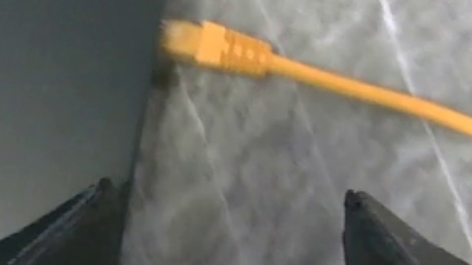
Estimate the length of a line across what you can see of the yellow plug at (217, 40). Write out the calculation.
Actual size ≈ 1.3 cm
Endpoints: (212, 68), (221, 26)
Apparent size = √((221 − 212)² + (68 − 26)²) = 43 px
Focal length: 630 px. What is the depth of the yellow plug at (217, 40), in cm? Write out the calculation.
Depth = focal length × actual size / apparent size = 630 × 1.3 / 43 = 19.0 cm
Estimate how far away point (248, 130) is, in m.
0.204
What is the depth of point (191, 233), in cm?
19.7
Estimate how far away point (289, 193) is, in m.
0.204
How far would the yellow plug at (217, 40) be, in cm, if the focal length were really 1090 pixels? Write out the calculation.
Depth = focal length × actual size / apparent size = 1090 × 1.3 / 43 = 33.0 cm
